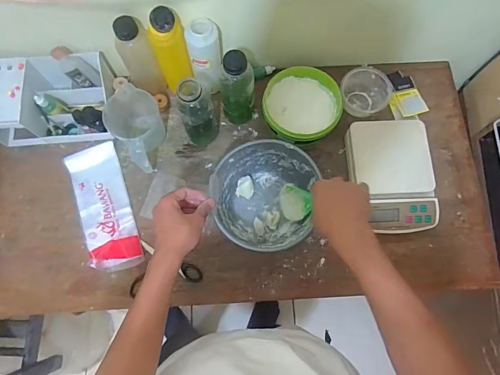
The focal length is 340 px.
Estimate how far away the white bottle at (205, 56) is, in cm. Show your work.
Endpoints: (197, 18), (215, 93)
Actual size ≈ 15.0 cm
Apparent size = √((215 - 197)² + (93 - 18)²) = 77 px
Distance from the camera = focal length × actual size / apparent size = 340 × 15.0 / 77 = 66.2 cm
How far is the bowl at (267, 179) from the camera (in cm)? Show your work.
Endpoints: (209, 177), (321, 177)
Actual size ≈ 21.2 cm
Apparent size = 321 - 209 = 112 px
Distance from the camera = focal length × actual size / apparent size = 340 × 21.2 / 112 = 64.4 cm
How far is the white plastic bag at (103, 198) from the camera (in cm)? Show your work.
Endpoints: (88, 147), (120, 269)
Actual size ≈ 25.3 cm
Apparent size = √((120 - 88)² + (269 - 147)²) = 126 px
Distance from the camera = focal length × actual size / apparent size = 340 × 25.3 / 126 = 68.3 cm
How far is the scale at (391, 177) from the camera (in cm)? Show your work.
Endpoints: (392, 120), (391, 234)
Actual size ≈ 22.6 cm
Apparent size = √((392 - 391)² + (234 - 120)²) = 114 px
Distance from the camera = focal length × actual size / apparent size = 340 × 22.6 / 114 = 67.4 cm
